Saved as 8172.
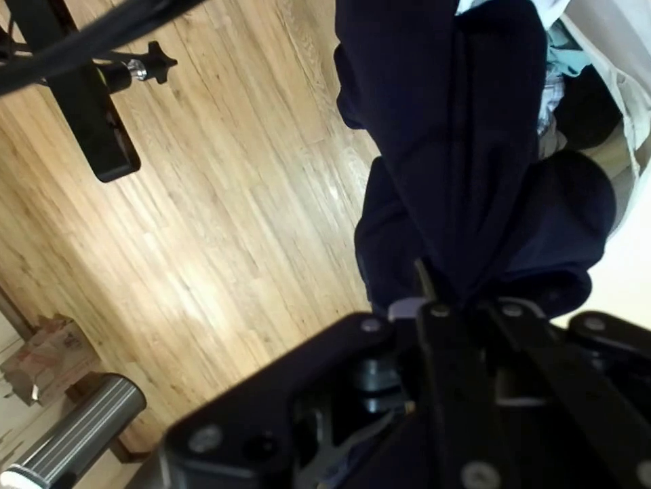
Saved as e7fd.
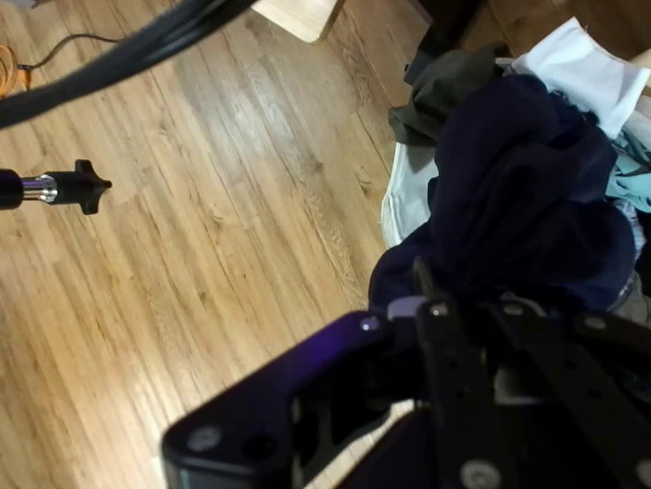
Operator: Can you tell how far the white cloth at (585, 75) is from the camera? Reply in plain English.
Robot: It's roughly 45.1 centimetres from the lens.
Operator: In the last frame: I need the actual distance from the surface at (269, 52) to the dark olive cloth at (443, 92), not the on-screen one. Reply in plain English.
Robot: roughly 106.0 centimetres
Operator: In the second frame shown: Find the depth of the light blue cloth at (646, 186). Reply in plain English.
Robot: The light blue cloth at (646, 186) sits about 51.6 centimetres away.
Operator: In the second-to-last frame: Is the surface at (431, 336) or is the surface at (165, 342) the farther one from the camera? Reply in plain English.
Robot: I think the surface at (165, 342).
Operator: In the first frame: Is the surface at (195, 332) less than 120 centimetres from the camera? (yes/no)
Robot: No
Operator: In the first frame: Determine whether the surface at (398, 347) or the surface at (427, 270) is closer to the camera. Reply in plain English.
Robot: That would be the surface at (398, 347).
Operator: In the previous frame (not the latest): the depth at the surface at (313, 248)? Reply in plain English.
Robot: 190.1 centimetres from the camera.
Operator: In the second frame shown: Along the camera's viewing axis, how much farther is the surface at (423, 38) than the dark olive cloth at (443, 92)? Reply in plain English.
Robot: The surface at (423, 38) is farther by 66.6 centimetres.
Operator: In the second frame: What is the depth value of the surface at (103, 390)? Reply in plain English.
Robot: Depth: 194.8 centimetres.
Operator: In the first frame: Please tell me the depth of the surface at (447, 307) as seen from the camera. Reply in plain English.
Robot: Estimated at 13.1 centimetres.
